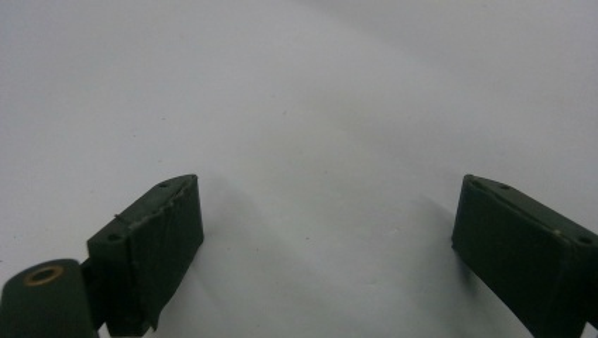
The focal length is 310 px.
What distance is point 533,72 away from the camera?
138 millimetres

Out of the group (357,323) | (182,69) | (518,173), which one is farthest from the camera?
(182,69)

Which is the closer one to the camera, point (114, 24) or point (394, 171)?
point (394, 171)

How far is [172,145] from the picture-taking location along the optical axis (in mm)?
122

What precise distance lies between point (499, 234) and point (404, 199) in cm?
4.1

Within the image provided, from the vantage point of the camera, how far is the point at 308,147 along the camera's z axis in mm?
121

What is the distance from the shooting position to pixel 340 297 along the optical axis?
0.318 feet

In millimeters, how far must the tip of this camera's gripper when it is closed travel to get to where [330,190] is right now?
4

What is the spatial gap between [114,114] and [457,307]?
148 millimetres

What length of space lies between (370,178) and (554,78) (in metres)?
0.101

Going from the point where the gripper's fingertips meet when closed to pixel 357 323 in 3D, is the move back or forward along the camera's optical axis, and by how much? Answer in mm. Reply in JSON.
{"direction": "back", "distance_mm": 19}

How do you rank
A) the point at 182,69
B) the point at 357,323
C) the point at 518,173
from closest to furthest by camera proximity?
the point at 357,323
the point at 518,173
the point at 182,69

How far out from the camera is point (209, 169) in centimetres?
11.8

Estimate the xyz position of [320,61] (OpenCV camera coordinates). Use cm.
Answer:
(1.0, -5.0, 14.1)

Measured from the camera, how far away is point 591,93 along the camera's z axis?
0.434ft

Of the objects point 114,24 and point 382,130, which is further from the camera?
point 114,24

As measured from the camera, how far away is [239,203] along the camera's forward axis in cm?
11.1

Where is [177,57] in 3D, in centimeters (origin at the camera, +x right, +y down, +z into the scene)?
(-5.7, -5.3, 14.3)

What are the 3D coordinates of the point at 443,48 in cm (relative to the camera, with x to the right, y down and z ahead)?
(6.9, -5.7, 14.5)

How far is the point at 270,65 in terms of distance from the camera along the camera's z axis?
141 mm

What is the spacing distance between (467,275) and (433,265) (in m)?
0.011

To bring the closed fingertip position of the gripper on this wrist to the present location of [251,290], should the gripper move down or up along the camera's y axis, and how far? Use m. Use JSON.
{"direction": "down", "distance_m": 0.033}

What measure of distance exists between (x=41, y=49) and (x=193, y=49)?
0.240 feet

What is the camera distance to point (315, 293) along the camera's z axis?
9.7cm

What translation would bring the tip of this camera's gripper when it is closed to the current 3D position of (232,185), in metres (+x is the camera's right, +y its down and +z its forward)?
(-0.034, 0.000, 0.002)

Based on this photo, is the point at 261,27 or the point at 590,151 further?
the point at 261,27

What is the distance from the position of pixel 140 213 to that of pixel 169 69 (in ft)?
0.312
